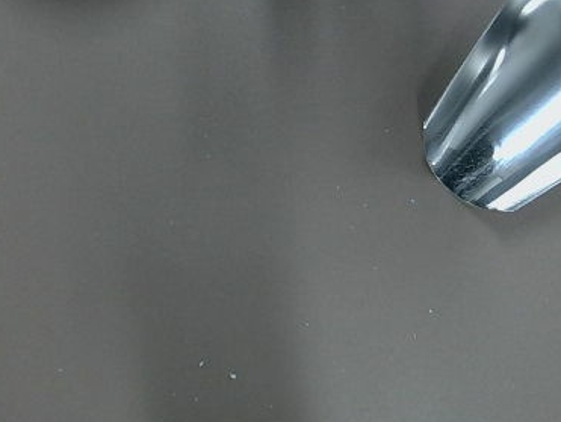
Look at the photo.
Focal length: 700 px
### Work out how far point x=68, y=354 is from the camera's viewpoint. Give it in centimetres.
41.5 centimetres

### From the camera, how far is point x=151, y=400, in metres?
0.409 metres

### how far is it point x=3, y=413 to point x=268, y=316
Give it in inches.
6.4 inches

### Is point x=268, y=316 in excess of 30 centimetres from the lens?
Yes

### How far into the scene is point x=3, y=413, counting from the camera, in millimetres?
418 millimetres

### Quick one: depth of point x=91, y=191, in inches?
16.4 inches

